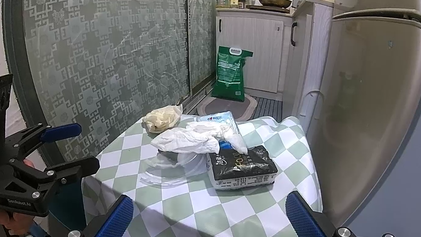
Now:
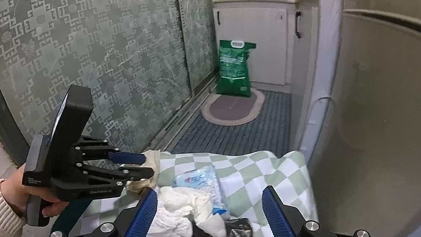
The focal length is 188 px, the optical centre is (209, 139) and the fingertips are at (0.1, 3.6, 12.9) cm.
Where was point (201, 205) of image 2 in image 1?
[226, 128]
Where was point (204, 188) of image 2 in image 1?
[224, 125]
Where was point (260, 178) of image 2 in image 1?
[267, 126]
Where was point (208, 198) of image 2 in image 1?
[230, 126]
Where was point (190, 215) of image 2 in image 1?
[216, 136]
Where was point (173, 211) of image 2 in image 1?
[201, 133]
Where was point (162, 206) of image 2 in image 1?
[191, 130]
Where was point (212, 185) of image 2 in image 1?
[231, 123]
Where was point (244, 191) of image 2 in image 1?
[256, 133]
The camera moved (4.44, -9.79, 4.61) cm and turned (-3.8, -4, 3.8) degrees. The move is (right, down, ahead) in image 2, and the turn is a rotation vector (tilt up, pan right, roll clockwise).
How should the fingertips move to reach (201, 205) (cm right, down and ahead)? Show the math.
Same point in image 1: (226, 128)
Lens distortion: small
Corrected for the turn = (226, 128) rotated by (3.8, 4, -3.8) degrees = (238, 114)
Parallax in y = 114 - 205 = -91 px
Pixels from centre = 114 - 139 = -25 px
Depth = (focal length × move down - pixels from centre × move ahead) / parallax = (188 × (-9.79) - (-25) × 4.61) / (-91) = (-1840.52 - (-115.25)) / (-91) = -1725.27 / (-91) = 19.0 cm
Right of the camera ≈ -0.8 cm
Down from the camera ≈ 6.9 cm
Offset = (right, down, depth) - fingertips = (-0.8, 6.9, 19.0) - (0.1, 3.6, 12.9) = (-0.9, 3.3, 6.1) cm
Is that point where the fingertips would close? no
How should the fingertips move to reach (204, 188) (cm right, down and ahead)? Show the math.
Same point in image 1: (224, 125)
Lens distortion: small
Corrected for the turn = (224, 125) rotated by (3.8, 4, -3.8) degrees = (236, 111)
Parallax in y = 111 - 188 = -77 px
Pixels from centre = 111 - 139 = -28 px
Depth = (focal length × move down - pixels from centre × move ahead) / parallax = (188 × (-9.79) - (-28) × 4.61) / (-77) = (-1840.52 - (-129.08)) / (-77) = -1711.44 / (-77) = 22.2 cm
Right of the camera ≈ -0.6 cm
Down from the camera ≈ 6.0 cm
Offset = (right, down, depth) - fingertips = (-0.6, 6.0, 22.2) - (0.1, 3.6, 12.9) = (-0.7, 2.4, 9.3) cm
Is that point where the fingertips would close? no
